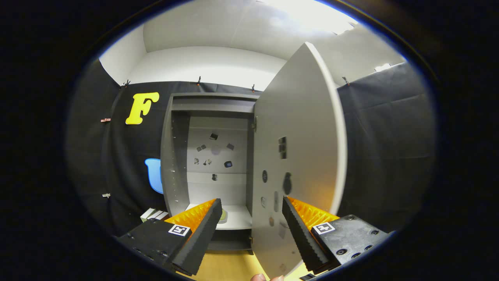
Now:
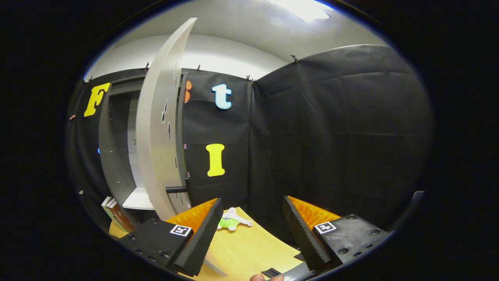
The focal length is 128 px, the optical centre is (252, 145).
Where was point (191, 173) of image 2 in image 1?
hidden
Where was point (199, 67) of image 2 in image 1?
[253, 86]
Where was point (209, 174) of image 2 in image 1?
hidden
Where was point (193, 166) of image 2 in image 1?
hidden
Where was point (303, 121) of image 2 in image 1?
[359, 146]
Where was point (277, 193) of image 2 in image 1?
hidden
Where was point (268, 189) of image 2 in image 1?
hidden
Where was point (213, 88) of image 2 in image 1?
hidden
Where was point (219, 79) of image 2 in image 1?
hidden
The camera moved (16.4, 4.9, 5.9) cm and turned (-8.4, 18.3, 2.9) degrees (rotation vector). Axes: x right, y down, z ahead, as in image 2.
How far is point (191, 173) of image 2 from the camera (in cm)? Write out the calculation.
Same point in image 1: hidden, so can't triangulate
Depth by eye ≈ 105.3 cm
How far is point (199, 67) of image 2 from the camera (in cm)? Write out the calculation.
Same point in image 1: (253, 86)
Lens distortion: too large to triangulate
Depth by eye ≈ 96.3 cm
